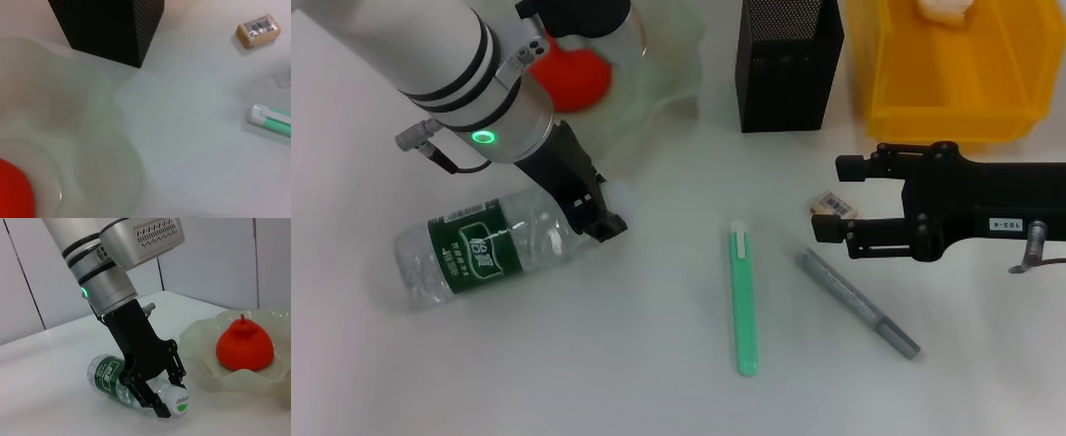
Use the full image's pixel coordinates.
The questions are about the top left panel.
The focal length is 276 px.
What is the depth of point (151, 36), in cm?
25.9
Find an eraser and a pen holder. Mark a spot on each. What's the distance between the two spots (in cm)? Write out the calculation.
Eraser: pixel (258, 31), depth ≈ 25.4 cm
Pen holder: pixel (109, 27), depth ≈ 21.3 cm
Gap in the image plane ≈ 13.1 cm
Depth gap = 25.4 − 21.3 = 4.1 cm
Straight-line distance = √(gap in the image plane² + depth gap²) = √(13.1² + 4.1²) = 13.7 cm
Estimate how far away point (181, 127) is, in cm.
23.8
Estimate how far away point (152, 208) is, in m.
0.216
